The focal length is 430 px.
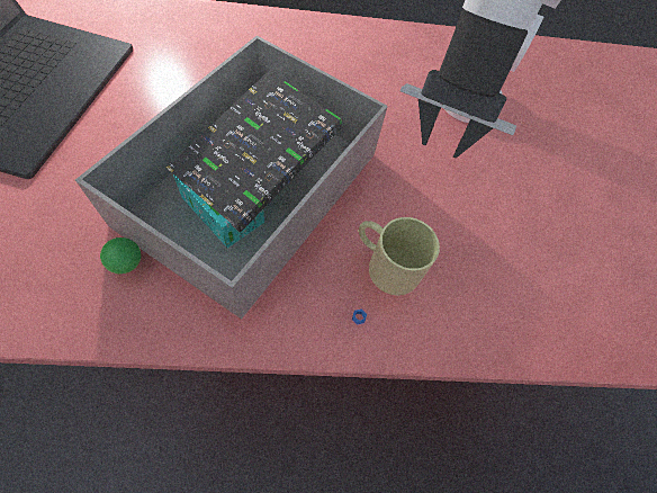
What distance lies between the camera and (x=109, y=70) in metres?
0.80

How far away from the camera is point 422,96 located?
480mm

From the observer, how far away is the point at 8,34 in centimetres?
82.1

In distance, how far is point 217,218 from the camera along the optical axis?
61.1 centimetres

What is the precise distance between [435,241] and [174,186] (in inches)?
16.88

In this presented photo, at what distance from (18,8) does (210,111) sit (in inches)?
19.09

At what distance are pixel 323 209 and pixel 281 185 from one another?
0.293 feet

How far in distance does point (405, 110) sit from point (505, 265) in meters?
0.36

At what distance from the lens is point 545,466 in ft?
3.77

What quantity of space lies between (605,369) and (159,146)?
750 mm

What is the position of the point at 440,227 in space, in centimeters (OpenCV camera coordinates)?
(19.0, -3.2, 71.8)

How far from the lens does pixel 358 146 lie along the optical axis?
0.65 m

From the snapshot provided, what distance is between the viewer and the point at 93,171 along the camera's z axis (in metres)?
0.57

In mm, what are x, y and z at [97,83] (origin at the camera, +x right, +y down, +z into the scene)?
(-422, -298, 783)

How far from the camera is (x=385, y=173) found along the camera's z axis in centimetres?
76.1

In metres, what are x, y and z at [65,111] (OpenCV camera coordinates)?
(-0.457, -0.234, 0.746)

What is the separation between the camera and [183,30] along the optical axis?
888 mm
